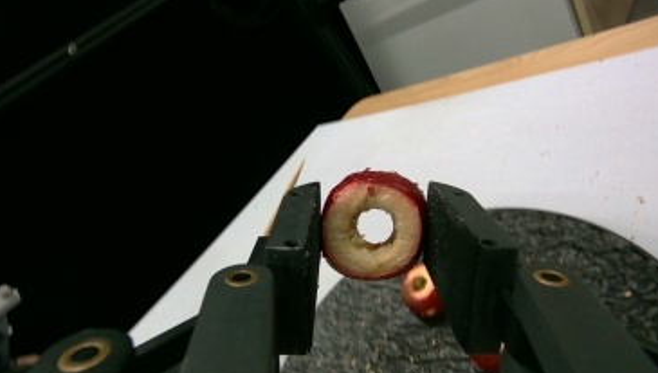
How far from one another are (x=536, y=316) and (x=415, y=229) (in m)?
0.04

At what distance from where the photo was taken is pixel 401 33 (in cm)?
172.6

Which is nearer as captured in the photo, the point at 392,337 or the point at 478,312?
the point at 478,312

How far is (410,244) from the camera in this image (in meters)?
0.10

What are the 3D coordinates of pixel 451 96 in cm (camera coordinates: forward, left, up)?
(44.6, -14.1, 10.3)

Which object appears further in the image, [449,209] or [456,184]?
[456,184]

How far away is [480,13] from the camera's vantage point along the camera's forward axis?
146.0 centimetres

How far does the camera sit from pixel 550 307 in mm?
59

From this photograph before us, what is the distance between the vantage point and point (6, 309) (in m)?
0.22

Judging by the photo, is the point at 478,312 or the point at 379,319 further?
the point at 379,319

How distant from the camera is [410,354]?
211 mm

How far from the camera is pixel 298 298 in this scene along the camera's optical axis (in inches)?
2.95

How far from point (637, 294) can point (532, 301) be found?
134 millimetres

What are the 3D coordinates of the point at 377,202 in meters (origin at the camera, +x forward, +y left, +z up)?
(0.103, -0.013, -0.004)

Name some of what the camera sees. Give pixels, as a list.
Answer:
- red fruit ring [374,226]

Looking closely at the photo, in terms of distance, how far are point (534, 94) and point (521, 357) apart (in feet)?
1.10

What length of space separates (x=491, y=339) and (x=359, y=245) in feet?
0.14

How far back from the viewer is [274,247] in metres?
0.07
